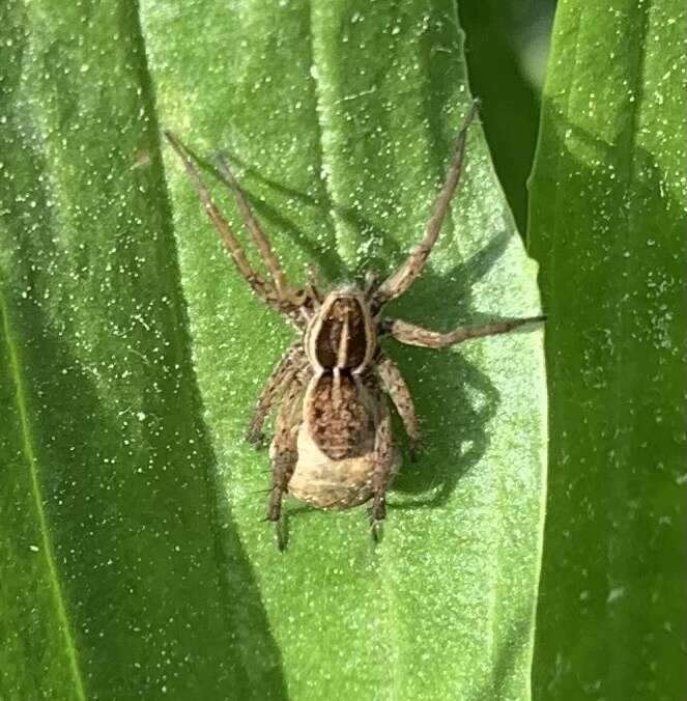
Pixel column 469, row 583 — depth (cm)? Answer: 6.3 centimeters
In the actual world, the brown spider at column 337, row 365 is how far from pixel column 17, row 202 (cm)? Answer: 1.4 centimeters
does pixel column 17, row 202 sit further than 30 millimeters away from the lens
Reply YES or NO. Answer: YES
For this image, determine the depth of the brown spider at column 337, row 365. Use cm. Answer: 6.6 centimeters
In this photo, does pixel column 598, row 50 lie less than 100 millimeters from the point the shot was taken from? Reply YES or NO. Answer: YES
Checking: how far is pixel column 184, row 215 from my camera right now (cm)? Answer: 6.1 centimeters
